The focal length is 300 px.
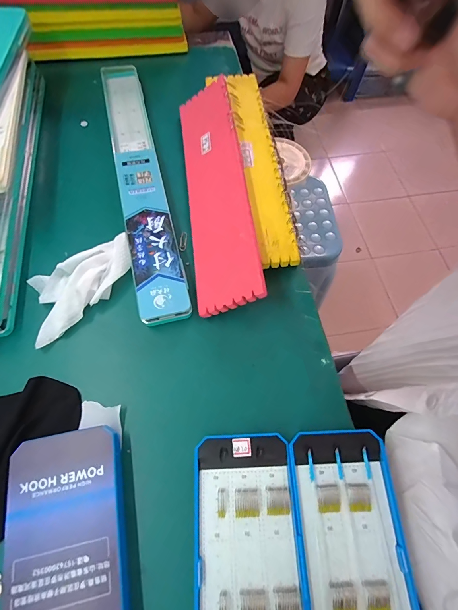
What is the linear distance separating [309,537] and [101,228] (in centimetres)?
39.1

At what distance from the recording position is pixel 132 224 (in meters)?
0.370

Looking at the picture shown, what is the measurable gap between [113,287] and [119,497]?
0.689ft

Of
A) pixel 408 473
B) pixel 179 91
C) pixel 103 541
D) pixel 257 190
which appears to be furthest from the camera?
pixel 179 91

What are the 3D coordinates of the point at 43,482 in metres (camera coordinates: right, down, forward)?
(-0.156, 0.150, 0.256)

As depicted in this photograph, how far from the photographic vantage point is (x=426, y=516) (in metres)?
0.289

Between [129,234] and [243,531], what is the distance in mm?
327

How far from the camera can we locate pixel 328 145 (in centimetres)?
165.2

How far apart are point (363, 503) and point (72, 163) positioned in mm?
538

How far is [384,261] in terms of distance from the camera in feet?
4.448

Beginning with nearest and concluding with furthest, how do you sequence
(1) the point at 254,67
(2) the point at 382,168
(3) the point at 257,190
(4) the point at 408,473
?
(4) the point at 408,473
(3) the point at 257,190
(1) the point at 254,67
(2) the point at 382,168

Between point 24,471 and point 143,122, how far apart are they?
1.557 feet

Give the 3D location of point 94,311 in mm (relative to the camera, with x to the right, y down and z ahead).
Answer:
(-152, 7, 345)

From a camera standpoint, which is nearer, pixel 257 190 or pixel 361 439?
pixel 361 439

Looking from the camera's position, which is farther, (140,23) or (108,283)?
(140,23)

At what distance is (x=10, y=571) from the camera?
234 millimetres

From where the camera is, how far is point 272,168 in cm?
40.8

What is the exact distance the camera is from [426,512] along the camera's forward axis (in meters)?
0.291

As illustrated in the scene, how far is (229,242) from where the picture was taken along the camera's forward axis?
344 millimetres

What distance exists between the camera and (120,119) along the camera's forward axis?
1.564ft

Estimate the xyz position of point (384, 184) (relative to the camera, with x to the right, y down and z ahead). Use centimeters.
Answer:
(78.5, -61.1, 153.3)

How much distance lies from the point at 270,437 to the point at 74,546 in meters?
0.181

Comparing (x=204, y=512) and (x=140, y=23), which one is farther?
(x=140, y=23)
